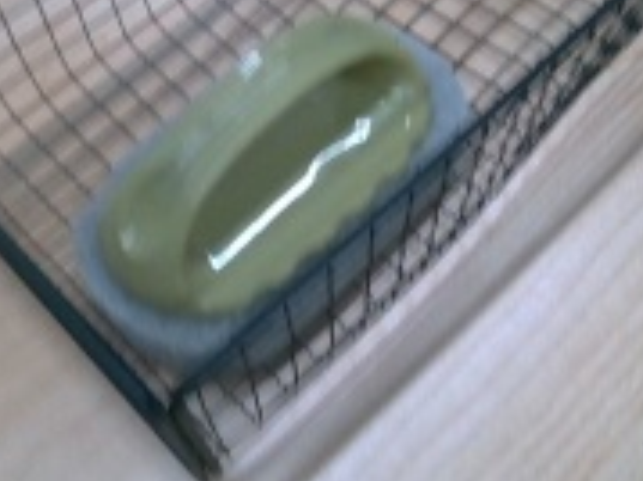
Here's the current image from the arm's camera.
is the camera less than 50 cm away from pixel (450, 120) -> Yes.
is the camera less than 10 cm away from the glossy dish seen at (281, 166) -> No.
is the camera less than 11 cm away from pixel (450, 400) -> No.
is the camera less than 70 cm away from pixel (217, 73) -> Yes.
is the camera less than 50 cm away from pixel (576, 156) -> Yes.
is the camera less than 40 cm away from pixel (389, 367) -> Yes.
